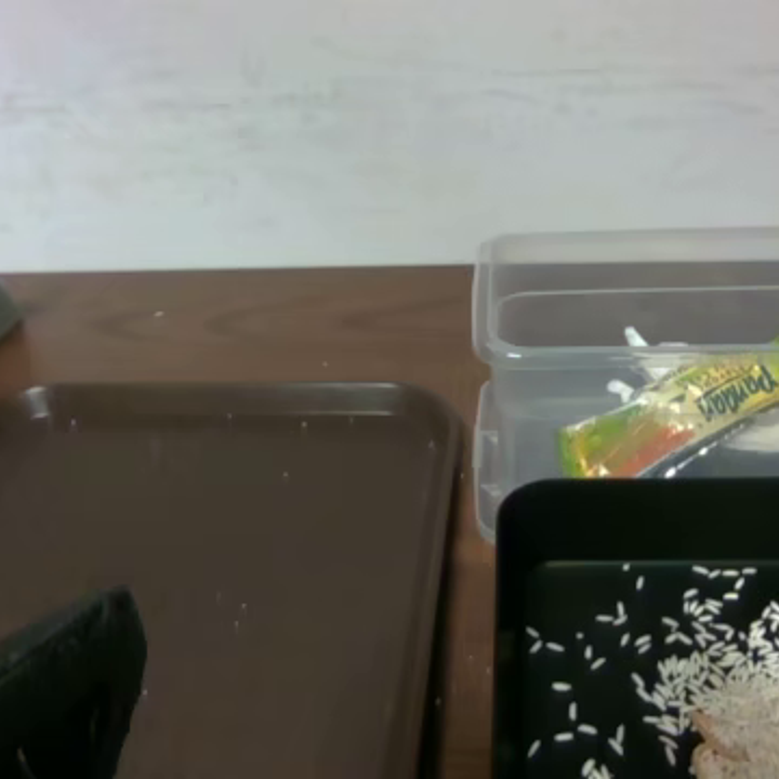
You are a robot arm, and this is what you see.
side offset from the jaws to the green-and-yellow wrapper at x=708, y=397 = 11.5 centimetres to the right
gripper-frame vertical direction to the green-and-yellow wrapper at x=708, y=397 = down
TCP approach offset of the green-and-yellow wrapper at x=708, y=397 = 24.4 centimetres
